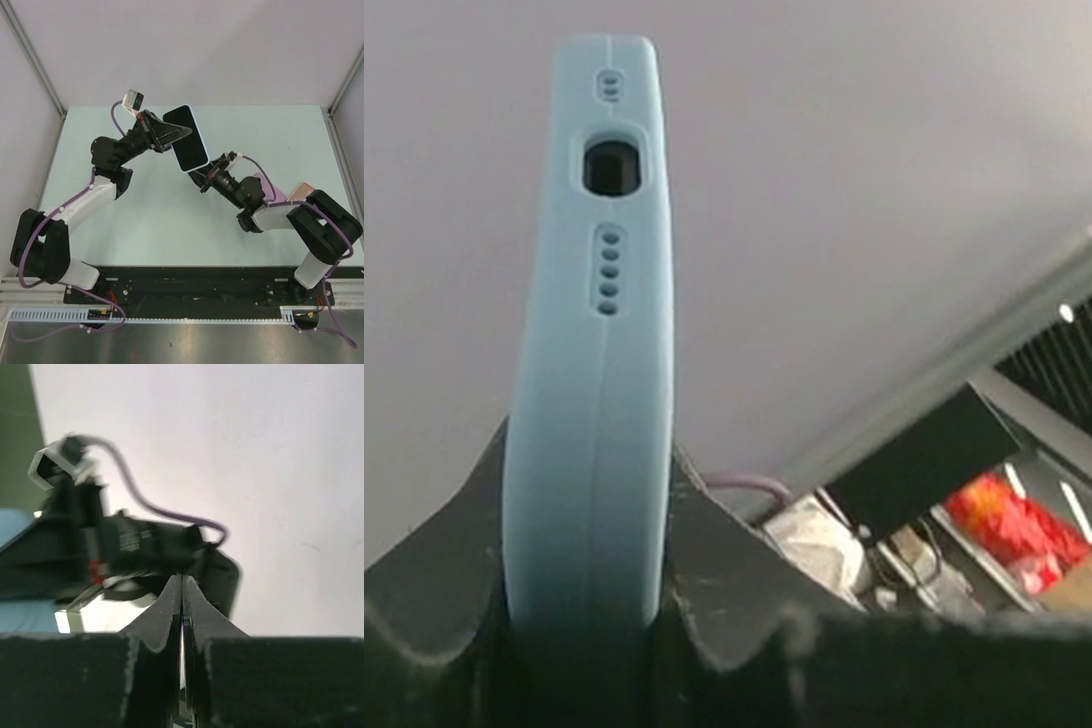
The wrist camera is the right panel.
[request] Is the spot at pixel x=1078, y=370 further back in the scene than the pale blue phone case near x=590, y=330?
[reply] Yes
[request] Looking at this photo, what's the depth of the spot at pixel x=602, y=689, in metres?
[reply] 0.084 metres
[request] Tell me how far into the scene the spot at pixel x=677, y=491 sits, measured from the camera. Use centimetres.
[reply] 10.7 centimetres
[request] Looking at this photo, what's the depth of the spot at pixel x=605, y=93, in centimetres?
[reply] 10.6 centimetres
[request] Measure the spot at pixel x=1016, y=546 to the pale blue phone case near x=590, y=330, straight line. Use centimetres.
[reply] 481.3 centimetres
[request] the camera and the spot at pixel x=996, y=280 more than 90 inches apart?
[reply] No
